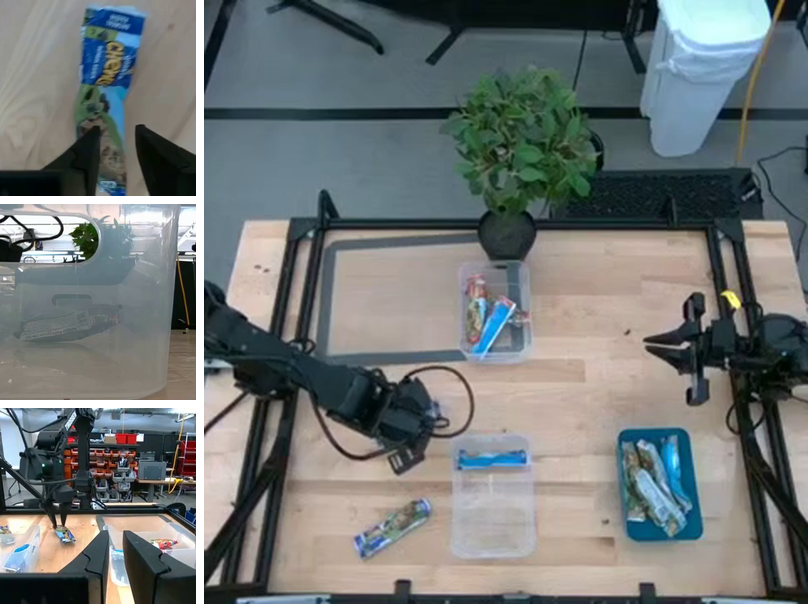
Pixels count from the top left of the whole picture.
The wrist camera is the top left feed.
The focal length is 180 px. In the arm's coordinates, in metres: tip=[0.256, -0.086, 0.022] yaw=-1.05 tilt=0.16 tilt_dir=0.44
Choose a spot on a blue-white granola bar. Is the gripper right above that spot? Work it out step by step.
Blue-white granola bar: at (106, 76)
Going straight down, the gripper lands at: (116, 130)
Gap right in the image: about -0.007 m
Gap up in the image: about 0.033 m
Image right, in the arm's axes = (cos(yaw), sin(yaw)) = (cos(-1.05), sin(-1.05)) = (0.498, -0.867)
Image up, in the arm's axes = (-sin(yaw), cos(yaw)) = (0.867, 0.498)
Move = gap right * image right + gap up * image up = -0.007 * (0.498, -0.867) + 0.033 * (0.867, 0.498) = (0.025, 0.023) m
Goal = tip + move = (0.256, -0.086) + (0.025, 0.023) = (0.281, -0.063) m
Distance to move = sqrt(0.025^2 + 0.023^2) = 0.034 m
Lined up (within 0.02 m)? 0.034 >= 0.02, so no
